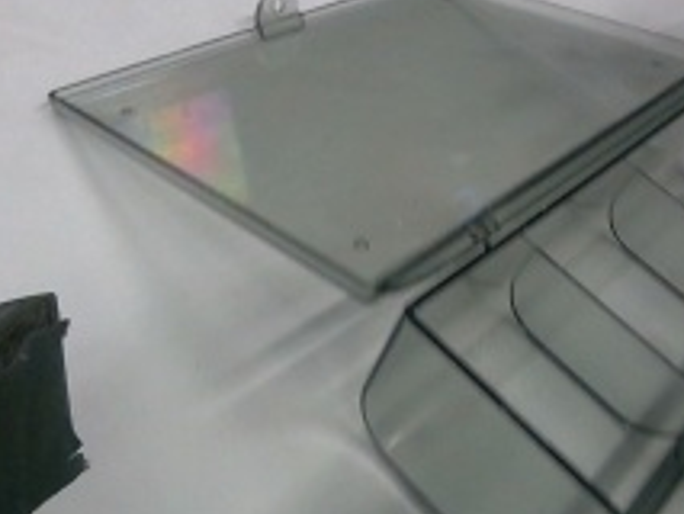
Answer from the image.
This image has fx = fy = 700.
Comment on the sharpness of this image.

The image is rather soft and grainy, with little fine detail.

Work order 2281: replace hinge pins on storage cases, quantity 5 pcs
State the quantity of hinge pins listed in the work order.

The work order lists 5 pcs.

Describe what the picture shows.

An open, see-through plastic case with a flat lid and curved inner dividers sits on a pale surface, with a dark, rough-edged object at the left edge.

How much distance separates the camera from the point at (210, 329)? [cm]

17.0cm

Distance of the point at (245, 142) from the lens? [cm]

21.5cm

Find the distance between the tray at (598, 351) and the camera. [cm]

19.6cm

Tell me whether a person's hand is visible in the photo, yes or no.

No, none is visible.

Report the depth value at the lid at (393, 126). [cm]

24.0cm

